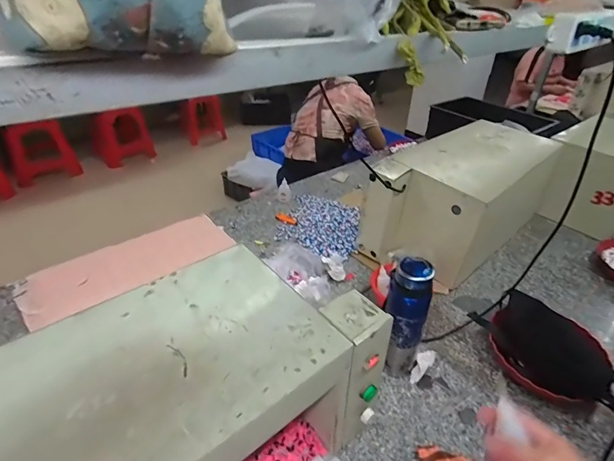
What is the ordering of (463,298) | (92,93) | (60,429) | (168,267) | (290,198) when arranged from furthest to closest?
(290,198)
(168,267)
(463,298)
(60,429)
(92,93)

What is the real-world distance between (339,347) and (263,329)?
4.33 inches

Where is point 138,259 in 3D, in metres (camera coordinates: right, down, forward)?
(-0.481, 0.081, 1.121)

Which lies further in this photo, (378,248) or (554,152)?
(554,152)

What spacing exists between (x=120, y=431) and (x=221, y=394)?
4.20 inches

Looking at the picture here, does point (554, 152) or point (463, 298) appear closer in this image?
point (463, 298)

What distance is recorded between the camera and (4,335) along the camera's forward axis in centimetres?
90.6

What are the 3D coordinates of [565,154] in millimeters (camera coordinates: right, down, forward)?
(863, -251, 1193)

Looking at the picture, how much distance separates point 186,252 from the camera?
3.792 ft

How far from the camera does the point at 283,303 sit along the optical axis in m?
0.577

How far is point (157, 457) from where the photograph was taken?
0.405 metres

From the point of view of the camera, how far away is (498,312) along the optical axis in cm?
87.2

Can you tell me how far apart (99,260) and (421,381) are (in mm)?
916

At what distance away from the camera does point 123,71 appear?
21.8cm

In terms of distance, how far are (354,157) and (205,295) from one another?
1431 mm

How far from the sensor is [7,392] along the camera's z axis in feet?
1.514

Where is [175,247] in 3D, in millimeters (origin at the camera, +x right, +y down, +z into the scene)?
(-394, 49, 1176)

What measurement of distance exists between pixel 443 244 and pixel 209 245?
688 mm

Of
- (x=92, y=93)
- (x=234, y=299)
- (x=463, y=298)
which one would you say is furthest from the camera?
(x=463, y=298)

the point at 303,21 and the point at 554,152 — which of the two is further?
the point at 554,152

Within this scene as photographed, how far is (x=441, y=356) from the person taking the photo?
0.846 meters

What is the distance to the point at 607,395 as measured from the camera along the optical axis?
68.9 cm
